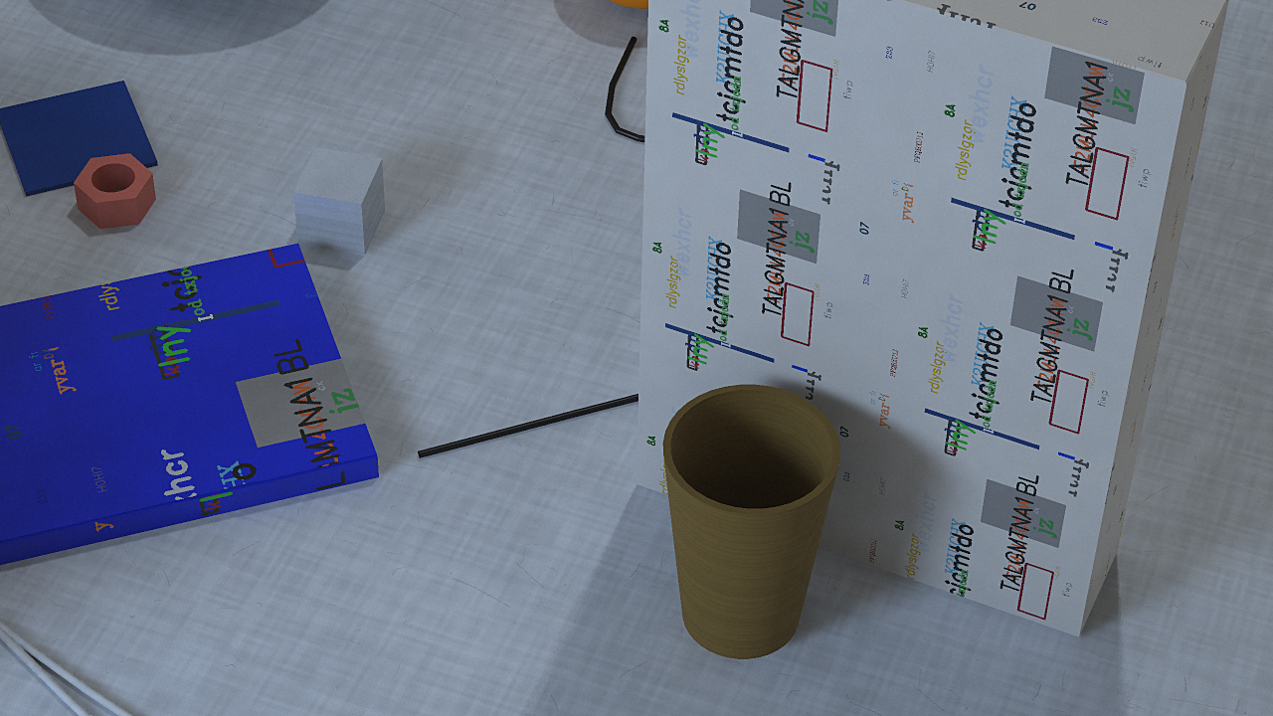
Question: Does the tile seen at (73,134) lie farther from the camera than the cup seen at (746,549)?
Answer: yep

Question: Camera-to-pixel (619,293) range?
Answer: 4.5 ft

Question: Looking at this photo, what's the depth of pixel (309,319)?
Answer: 4.4 ft

